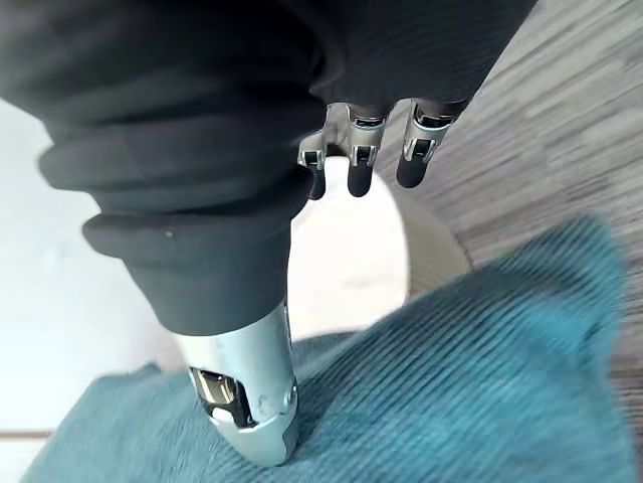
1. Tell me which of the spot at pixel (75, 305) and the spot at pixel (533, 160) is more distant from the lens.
the spot at pixel (75, 305)
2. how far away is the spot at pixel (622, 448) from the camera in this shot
8.1 cm
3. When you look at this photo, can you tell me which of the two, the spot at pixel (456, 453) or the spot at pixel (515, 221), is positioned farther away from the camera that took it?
the spot at pixel (515, 221)
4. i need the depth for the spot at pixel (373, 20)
5.2 cm
